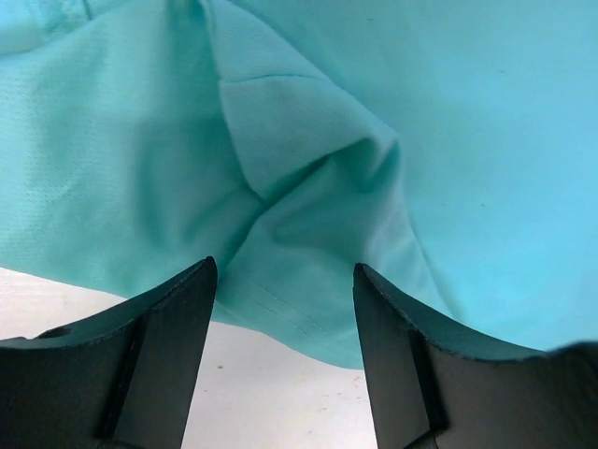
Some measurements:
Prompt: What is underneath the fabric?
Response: The fabric is lying on a whitish surface.

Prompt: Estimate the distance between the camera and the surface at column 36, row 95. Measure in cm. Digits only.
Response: 11.3

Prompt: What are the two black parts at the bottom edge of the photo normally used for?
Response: Gripping and picking things up

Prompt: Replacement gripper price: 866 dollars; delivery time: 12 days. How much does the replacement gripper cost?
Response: 866 dollars

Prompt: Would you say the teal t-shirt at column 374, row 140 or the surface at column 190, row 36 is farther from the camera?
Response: teal t-shirt at column 374, row 140

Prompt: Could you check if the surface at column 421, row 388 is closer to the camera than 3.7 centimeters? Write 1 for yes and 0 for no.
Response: 0

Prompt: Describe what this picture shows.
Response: A crumpled piece of teal fabric lies on a pale surface, with two black gripper fingers reaching in from the bottom.

